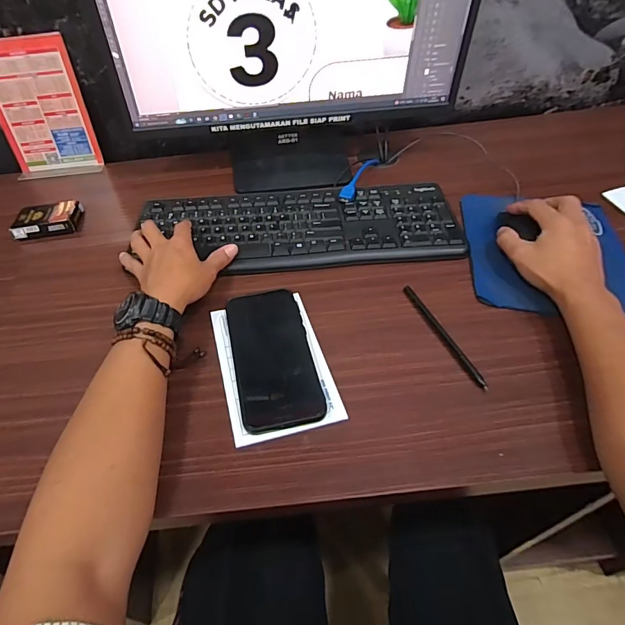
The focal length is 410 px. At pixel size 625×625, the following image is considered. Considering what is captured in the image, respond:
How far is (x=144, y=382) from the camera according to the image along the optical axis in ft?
1.14

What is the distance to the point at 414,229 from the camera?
544 mm

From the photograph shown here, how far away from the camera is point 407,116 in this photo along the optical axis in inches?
30.28

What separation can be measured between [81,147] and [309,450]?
649 mm

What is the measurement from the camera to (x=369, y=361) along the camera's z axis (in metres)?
0.44

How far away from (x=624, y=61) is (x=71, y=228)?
989mm

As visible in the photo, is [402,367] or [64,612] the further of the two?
[402,367]

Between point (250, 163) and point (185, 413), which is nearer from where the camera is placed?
point (185, 413)

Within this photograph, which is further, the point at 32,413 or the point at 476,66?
the point at 476,66

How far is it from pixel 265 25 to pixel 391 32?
0.564 ft

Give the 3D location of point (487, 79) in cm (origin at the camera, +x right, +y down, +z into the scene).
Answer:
(30.8, -42.2, 74.9)

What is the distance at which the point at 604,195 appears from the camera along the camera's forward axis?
629 millimetres

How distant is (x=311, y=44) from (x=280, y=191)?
0.660ft

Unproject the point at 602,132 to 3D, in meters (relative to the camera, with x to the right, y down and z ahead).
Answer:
(0.535, -0.342, 0.817)

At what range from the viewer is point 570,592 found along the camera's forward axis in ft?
3.24

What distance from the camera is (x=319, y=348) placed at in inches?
17.54

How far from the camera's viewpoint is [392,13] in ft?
1.71

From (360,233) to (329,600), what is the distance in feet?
2.79

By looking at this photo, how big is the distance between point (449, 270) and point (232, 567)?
0.48 metres

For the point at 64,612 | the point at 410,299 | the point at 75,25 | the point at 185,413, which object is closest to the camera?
the point at 64,612

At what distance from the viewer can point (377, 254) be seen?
1.718 ft

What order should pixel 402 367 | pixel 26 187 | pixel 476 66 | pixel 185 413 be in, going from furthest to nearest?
pixel 476 66
pixel 26 187
pixel 402 367
pixel 185 413

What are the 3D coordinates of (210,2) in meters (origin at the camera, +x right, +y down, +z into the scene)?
(-0.131, -0.396, 0.477)
